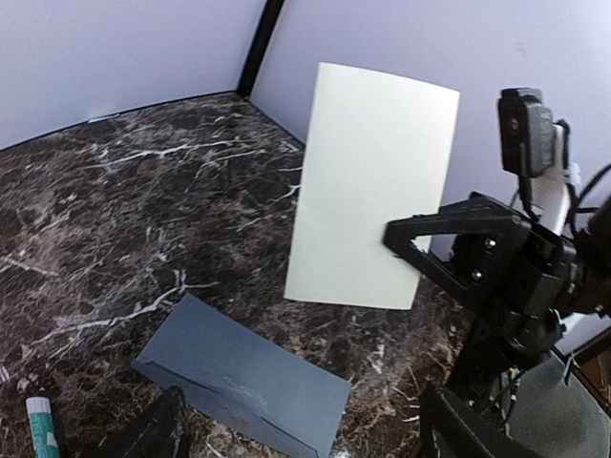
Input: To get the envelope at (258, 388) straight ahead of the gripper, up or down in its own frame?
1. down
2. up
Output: 1.
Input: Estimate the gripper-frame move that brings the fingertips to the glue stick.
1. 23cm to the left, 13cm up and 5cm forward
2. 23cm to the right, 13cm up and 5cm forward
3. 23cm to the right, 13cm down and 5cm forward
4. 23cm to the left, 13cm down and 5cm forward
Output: 4.
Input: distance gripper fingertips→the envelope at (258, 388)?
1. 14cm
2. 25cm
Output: 2.
